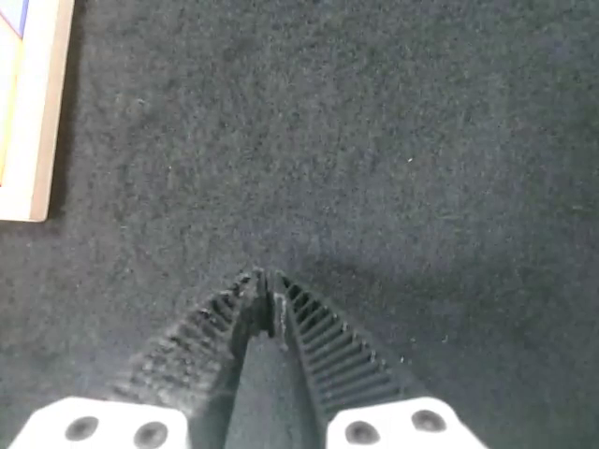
**Give the depth of pixel (408, 392) relative to the camera. In mm, please. Tell me briefly.**
I'd estimate 83 mm.

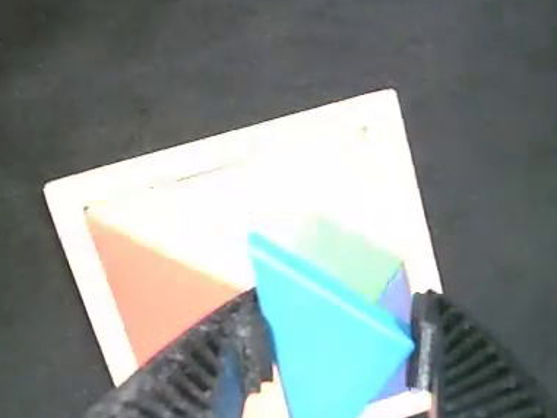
**Give the depth of pixel (100, 105) relative to the camera. In mm, please. Tell me briefly.**
I'd estimate 234 mm.

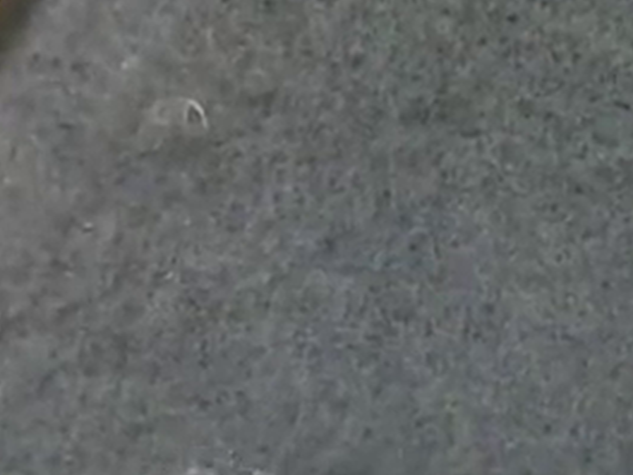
**Give the depth of pixel (51, 279) relative to the camera. In mm, please. Tell me briefly.**
I'd estimate 145 mm.

